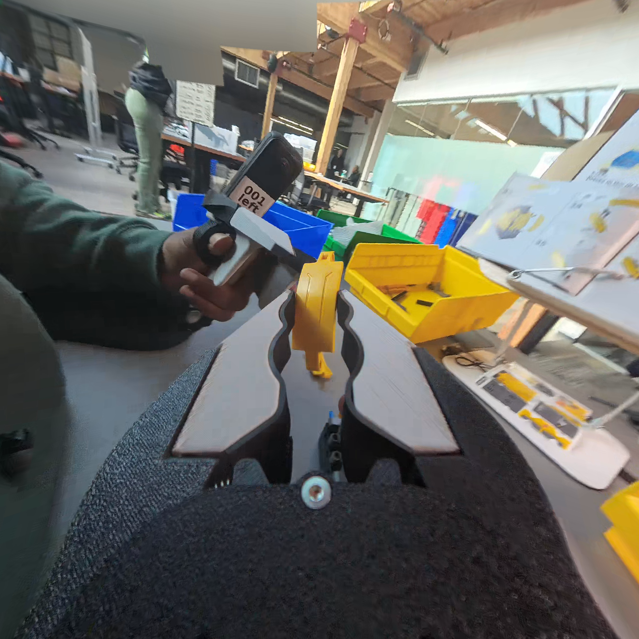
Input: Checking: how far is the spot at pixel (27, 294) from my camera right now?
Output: 0.284 meters
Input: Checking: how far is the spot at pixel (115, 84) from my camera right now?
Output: 4.419 meters
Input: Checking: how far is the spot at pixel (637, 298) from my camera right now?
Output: 0.288 meters
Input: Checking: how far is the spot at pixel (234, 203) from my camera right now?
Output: 0.190 meters
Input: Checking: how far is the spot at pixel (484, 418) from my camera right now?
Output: 0.071 meters
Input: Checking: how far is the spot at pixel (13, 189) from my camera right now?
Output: 0.257 meters
